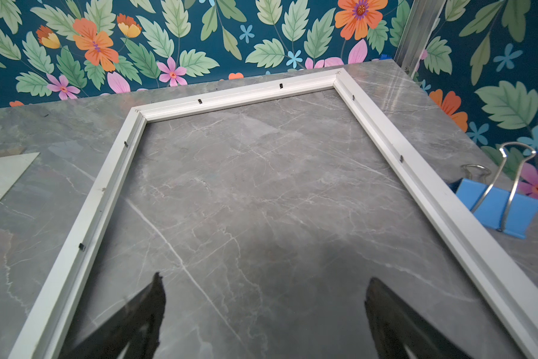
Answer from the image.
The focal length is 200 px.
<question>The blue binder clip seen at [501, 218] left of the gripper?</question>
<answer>nope</answer>
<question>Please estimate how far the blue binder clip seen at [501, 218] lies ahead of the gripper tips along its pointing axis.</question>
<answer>about 7.0cm</answer>
